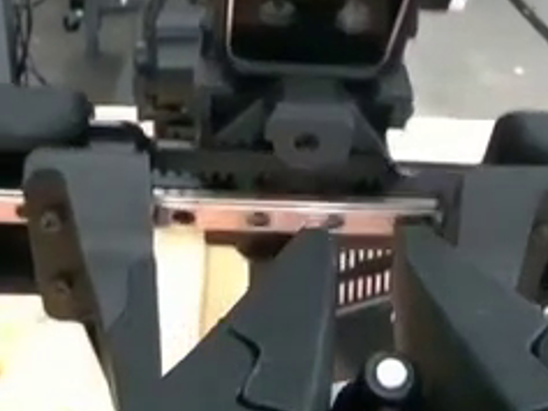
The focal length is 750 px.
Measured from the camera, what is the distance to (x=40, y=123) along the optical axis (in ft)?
0.583

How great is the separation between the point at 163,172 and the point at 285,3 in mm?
54

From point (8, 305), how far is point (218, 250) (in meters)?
0.145

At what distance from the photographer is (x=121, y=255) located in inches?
6.57

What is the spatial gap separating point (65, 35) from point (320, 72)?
2792 mm

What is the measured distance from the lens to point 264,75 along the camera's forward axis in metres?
0.193

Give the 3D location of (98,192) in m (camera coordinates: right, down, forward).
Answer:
(-0.039, -0.003, 0.170)

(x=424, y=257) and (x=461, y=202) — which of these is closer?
(x=424, y=257)

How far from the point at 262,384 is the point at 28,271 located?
6.42 inches

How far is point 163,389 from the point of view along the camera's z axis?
66 mm

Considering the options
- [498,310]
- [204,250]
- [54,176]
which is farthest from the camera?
[204,250]

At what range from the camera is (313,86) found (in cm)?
19.3

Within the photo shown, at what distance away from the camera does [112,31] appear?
2.847 meters

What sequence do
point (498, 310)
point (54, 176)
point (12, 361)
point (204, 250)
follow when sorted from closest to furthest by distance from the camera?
point (498, 310) → point (54, 176) → point (12, 361) → point (204, 250)

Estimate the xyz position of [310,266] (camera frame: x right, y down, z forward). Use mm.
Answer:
(5, 7, 92)

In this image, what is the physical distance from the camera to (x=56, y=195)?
0.568 feet

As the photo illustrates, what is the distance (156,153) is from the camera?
19.3 cm

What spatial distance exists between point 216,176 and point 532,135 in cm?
8.2

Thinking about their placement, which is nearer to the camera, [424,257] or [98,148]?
[424,257]

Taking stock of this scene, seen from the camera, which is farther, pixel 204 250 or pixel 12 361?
pixel 204 250

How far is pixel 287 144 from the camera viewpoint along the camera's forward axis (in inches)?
7.46

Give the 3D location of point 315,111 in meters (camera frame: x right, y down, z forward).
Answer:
(0.011, -0.024, 0.188)

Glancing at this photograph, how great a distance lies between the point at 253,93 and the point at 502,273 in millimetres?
76
